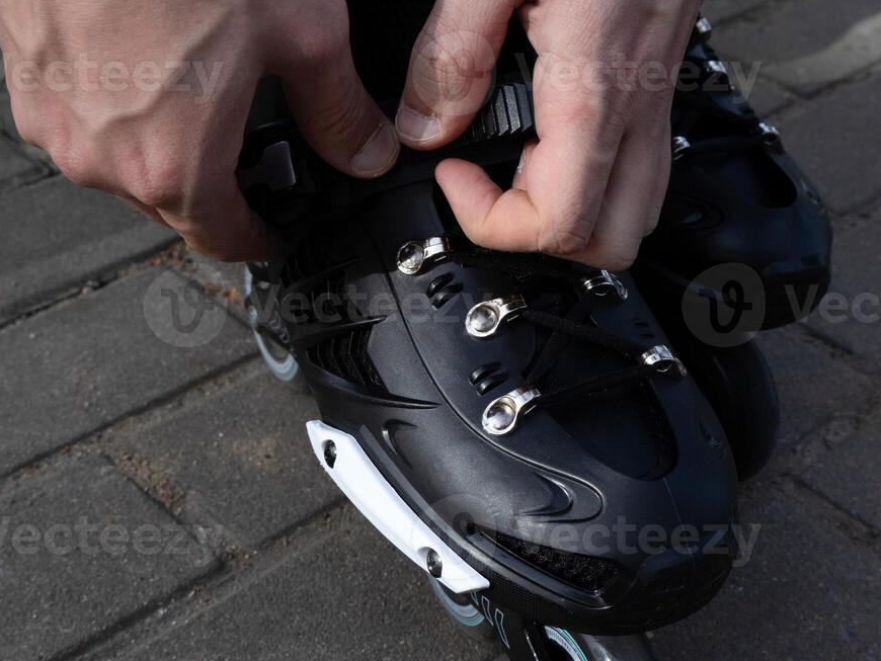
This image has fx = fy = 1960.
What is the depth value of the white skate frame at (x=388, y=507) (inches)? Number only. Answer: 33.4
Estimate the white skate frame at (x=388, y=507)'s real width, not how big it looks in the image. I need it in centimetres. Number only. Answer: 1.6
